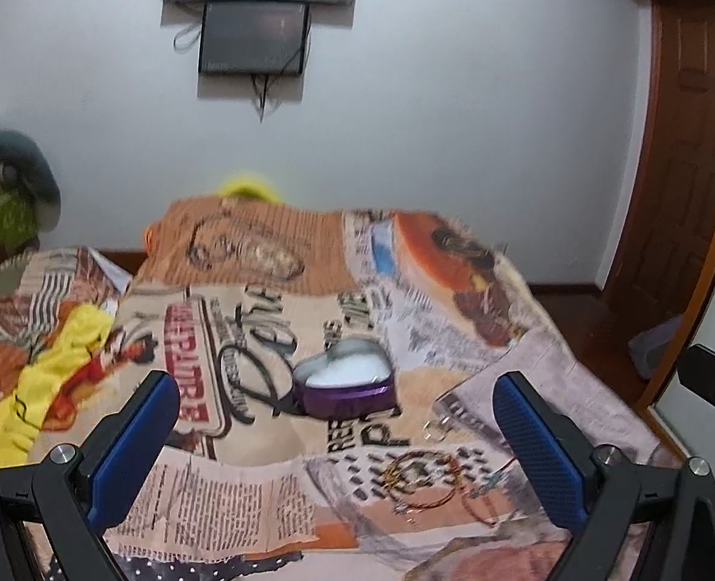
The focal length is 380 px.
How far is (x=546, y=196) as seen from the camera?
1718mm

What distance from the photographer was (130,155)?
125.6cm

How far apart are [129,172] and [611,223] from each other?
258.5cm

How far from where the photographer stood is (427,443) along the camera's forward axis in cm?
29.8

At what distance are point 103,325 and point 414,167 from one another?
135.5 centimetres

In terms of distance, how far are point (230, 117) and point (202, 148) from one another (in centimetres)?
16.8

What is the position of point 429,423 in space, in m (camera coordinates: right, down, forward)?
(0.066, 0.120, 0.320)

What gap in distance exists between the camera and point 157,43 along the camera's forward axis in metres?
1.068

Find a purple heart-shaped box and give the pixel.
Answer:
(344, 385)

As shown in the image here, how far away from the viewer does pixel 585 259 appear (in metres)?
1.982

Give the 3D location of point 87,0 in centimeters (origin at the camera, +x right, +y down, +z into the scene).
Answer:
(-110.3, -118.2, 87.4)

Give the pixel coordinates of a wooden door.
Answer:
(682, 150)

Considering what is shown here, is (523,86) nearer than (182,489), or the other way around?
(182,489)

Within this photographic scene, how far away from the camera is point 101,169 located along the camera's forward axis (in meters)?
1.247

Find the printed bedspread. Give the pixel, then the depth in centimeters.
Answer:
(244, 491), 25.6 centimeters

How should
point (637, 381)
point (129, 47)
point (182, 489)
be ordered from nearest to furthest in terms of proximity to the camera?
1. point (182, 489)
2. point (129, 47)
3. point (637, 381)

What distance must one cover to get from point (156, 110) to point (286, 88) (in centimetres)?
53.4

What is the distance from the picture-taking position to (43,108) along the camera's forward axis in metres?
1.036

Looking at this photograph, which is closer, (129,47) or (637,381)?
(129,47)

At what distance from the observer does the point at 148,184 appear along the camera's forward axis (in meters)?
1.333
